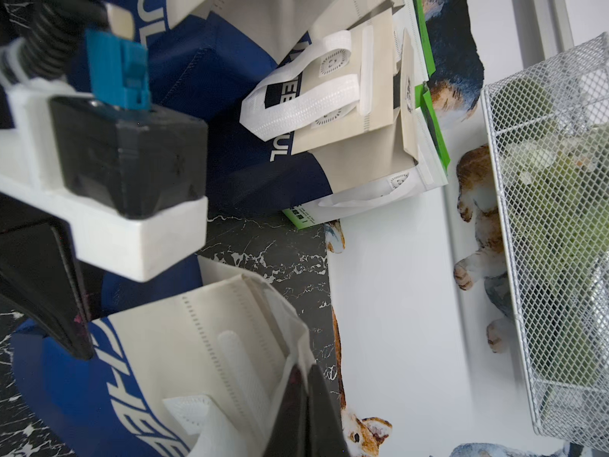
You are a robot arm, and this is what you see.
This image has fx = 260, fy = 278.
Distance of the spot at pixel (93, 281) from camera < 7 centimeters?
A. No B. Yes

A

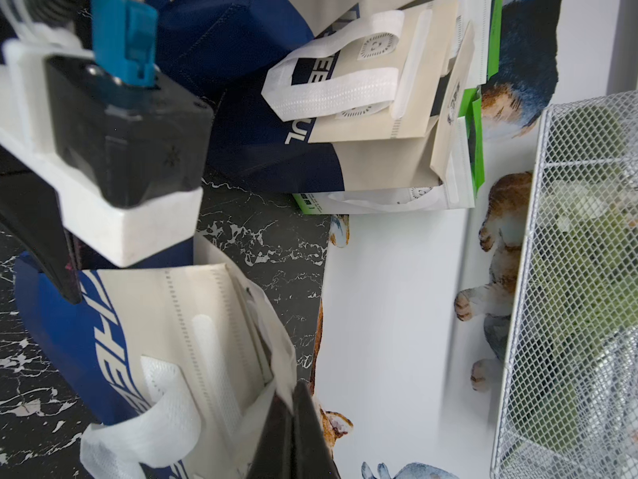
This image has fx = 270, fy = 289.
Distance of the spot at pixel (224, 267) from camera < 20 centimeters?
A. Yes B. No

A

